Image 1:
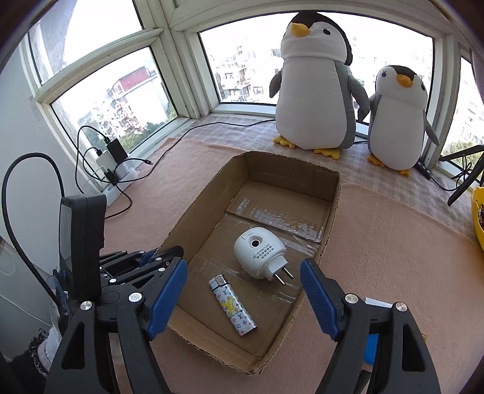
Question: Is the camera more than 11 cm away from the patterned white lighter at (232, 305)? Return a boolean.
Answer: true

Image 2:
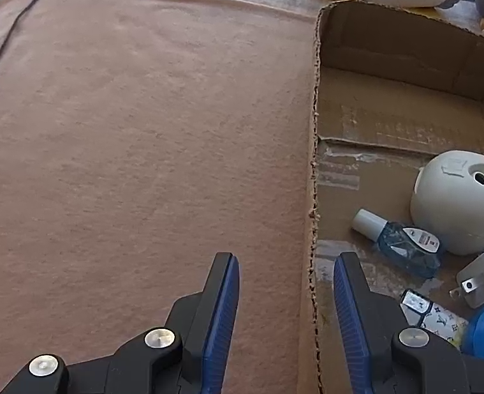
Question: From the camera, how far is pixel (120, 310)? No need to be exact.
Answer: 19 cm

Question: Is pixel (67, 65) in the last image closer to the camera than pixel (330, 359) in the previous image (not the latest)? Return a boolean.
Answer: false

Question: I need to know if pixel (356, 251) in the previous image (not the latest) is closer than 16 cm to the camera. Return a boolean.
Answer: false

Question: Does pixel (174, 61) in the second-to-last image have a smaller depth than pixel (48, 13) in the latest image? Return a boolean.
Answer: false

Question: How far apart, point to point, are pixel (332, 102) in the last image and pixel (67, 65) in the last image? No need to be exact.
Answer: 21 cm

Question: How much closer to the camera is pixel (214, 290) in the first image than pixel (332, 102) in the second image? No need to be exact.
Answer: 5 cm

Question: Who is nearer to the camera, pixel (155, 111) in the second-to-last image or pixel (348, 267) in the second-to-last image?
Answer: pixel (348, 267) in the second-to-last image

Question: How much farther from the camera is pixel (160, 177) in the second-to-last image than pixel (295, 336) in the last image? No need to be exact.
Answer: 22 cm

